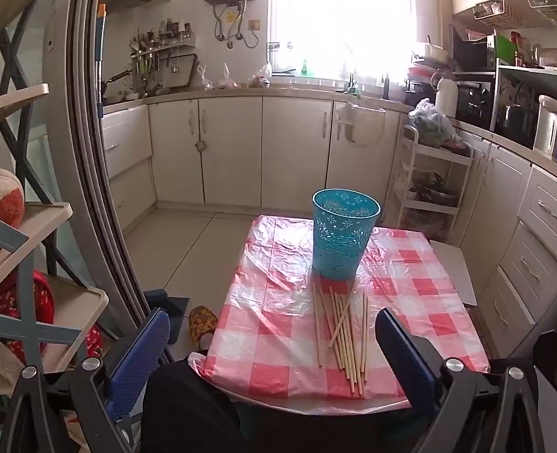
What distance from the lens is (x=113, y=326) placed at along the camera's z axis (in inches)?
18.97

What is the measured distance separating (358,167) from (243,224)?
2.495 feet

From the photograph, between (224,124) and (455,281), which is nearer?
(455,281)

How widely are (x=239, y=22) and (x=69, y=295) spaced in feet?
6.434

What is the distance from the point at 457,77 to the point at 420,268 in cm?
147.2

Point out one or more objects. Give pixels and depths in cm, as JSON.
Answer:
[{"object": "patterned slipper", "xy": [201, 325], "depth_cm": 78.7}, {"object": "upright teal perforated holder cup", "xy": [343, 234], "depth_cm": 45.5}, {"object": "small table", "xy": [255, 342], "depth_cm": 37.6}, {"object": "white trolley", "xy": [433, 207], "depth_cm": 113.4}]

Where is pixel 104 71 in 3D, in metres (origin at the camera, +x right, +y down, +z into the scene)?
(-1.327, -1.229, 1.356)

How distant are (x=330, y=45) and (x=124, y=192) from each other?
1724mm

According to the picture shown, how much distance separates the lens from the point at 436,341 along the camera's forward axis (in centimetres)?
36.8

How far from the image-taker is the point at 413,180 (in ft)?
3.955

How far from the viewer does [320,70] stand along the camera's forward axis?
5.324 feet

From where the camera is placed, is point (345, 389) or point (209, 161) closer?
point (345, 389)

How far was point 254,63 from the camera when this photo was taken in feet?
5.213

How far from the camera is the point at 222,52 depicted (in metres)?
1.563

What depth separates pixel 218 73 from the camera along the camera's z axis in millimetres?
1614

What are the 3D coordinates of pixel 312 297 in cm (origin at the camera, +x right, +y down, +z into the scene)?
(6.7, 13.6, 47.9)

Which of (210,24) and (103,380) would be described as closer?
(103,380)

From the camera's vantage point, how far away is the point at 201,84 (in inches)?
55.59
